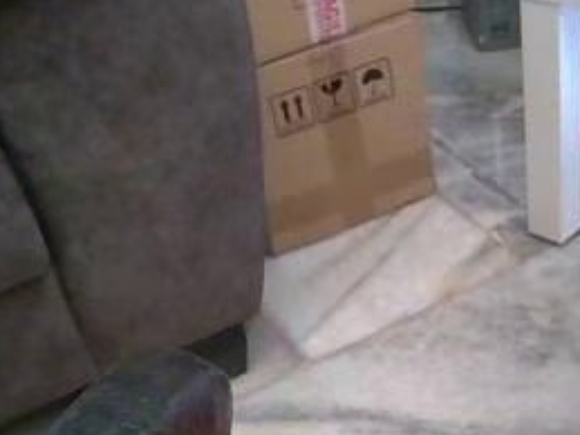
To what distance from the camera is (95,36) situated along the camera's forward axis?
716 mm

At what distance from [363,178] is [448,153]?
0.184m

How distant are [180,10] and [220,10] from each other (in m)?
0.034

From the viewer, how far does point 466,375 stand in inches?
34.30

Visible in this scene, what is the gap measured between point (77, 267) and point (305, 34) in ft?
1.192

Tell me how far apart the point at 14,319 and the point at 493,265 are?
50.4 centimetres

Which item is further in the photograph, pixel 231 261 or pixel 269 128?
pixel 269 128

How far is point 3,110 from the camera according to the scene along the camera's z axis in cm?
71.4

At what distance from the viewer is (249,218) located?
839mm

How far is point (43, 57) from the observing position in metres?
0.708

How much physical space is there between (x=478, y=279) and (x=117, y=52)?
0.462 m

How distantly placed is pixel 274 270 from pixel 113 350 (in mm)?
277

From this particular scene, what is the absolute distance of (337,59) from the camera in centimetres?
101.4

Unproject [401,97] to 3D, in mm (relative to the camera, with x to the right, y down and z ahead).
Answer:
(131, -137, 1063)

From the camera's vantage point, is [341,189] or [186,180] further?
[341,189]

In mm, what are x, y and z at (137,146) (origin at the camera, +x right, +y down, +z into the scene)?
(-118, -55, 764)

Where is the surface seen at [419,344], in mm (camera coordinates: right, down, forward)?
(134, 129, 920)

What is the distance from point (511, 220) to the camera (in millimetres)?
1065

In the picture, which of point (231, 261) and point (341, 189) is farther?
point (341, 189)

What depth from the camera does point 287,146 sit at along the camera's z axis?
1.029 m

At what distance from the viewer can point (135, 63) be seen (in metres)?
0.736
